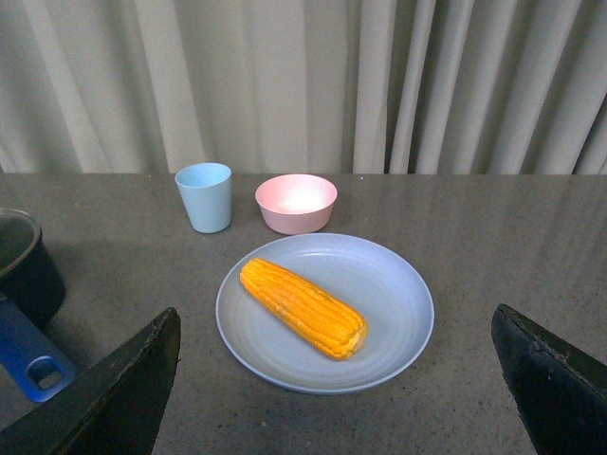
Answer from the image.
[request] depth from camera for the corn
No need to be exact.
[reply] 35 centimetres
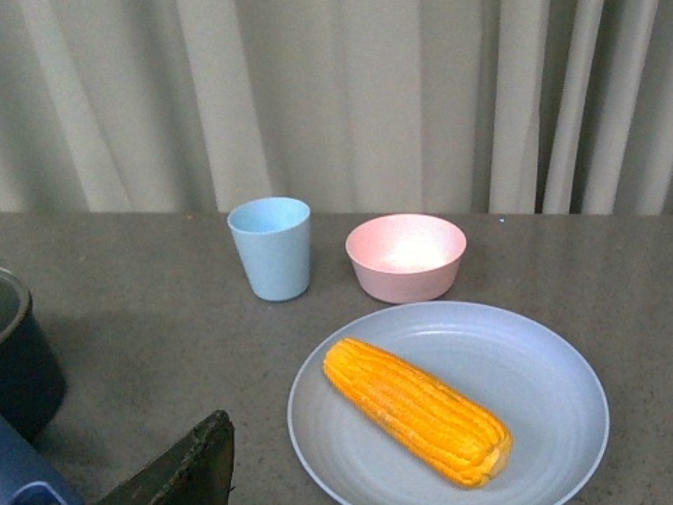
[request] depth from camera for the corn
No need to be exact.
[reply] 36 centimetres
